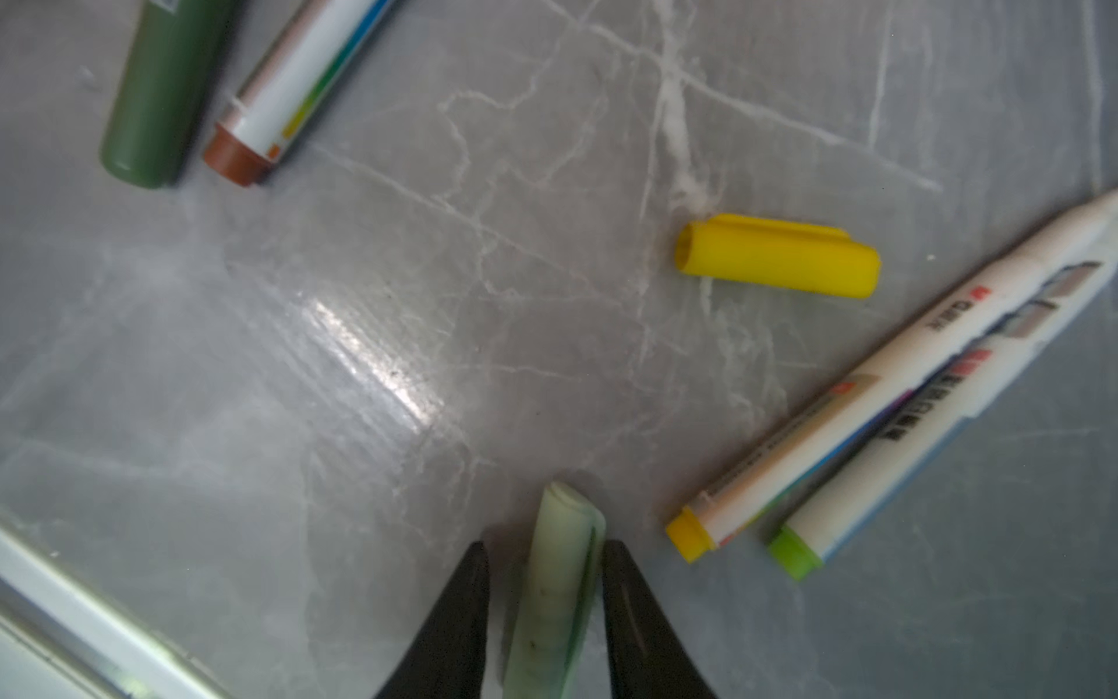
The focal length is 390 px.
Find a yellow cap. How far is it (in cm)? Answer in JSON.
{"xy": [739, 249], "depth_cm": 8.3}
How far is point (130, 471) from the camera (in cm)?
8.9
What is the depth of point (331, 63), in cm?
7.7
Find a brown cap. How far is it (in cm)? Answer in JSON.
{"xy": [239, 163], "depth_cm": 7.7}
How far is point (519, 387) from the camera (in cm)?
9.3
